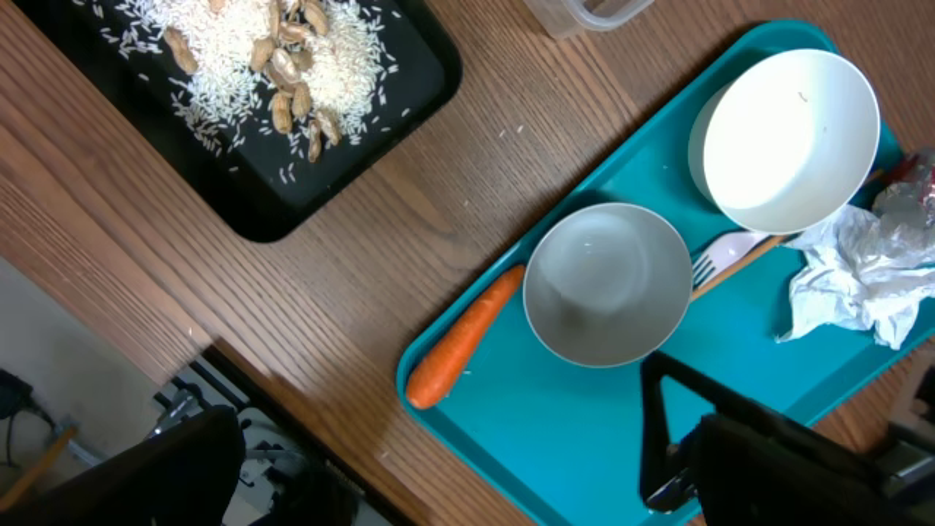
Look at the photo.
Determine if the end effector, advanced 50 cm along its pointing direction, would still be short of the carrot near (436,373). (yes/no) no
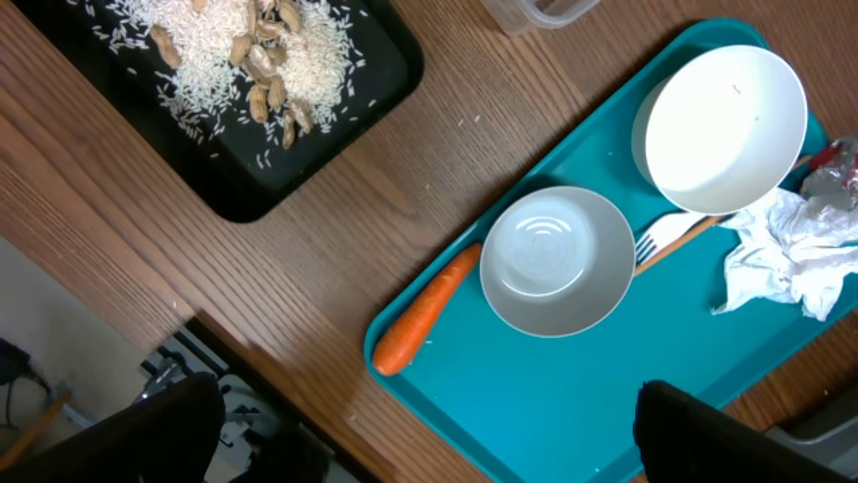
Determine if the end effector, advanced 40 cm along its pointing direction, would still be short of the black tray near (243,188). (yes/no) no
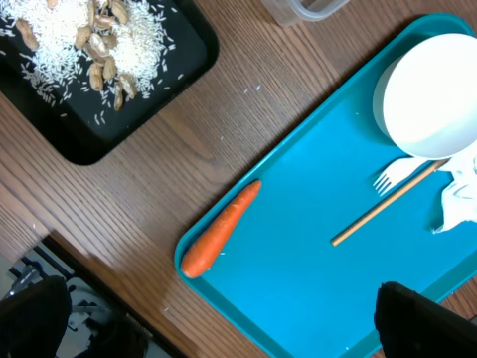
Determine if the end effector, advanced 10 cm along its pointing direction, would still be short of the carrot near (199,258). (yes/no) yes
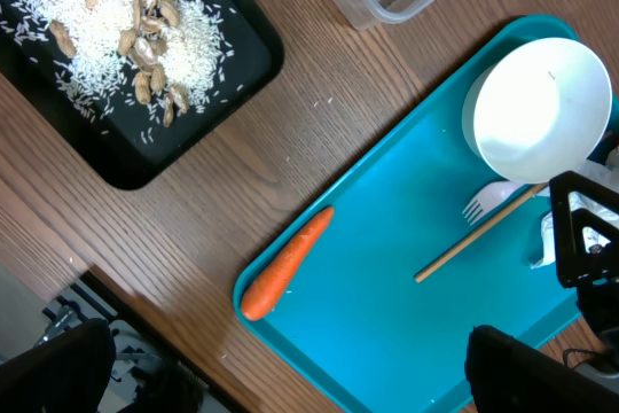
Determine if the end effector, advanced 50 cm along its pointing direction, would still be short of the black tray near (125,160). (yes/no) no
